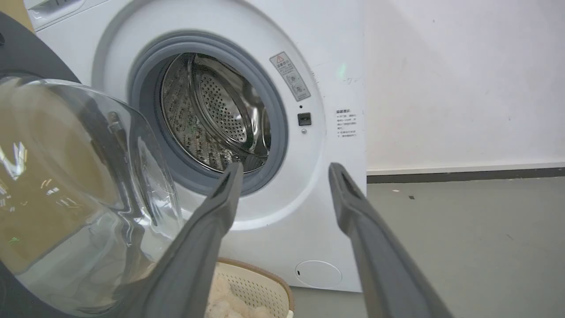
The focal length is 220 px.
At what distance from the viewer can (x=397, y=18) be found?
66.4 cm

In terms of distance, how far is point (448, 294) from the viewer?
51.1 centimetres

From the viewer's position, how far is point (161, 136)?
1.643 feet

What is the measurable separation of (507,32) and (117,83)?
1063 millimetres

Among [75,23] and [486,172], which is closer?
[75,23]

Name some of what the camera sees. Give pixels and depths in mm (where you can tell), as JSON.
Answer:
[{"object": "drum", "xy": [212, 114], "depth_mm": 791}, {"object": "glass bowl", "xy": [79, 176]}]

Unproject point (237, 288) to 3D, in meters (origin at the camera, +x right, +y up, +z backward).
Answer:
(-0.113, -0.335, -0.553)

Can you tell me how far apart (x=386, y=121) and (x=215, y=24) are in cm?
69.1

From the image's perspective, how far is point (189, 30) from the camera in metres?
0.350

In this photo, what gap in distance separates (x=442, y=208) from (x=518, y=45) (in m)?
0.570

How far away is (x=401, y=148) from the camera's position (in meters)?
0.840

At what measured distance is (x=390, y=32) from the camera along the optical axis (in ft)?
2.243

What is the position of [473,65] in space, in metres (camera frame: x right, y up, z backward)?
(0.621, 0.301, -0.670)

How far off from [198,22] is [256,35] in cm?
9.7

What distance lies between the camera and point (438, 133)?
785 mm

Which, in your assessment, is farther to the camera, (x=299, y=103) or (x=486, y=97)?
(x=486, y=97)

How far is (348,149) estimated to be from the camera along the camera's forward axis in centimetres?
36.1

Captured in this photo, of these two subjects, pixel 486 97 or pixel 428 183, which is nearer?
pixel 486 97
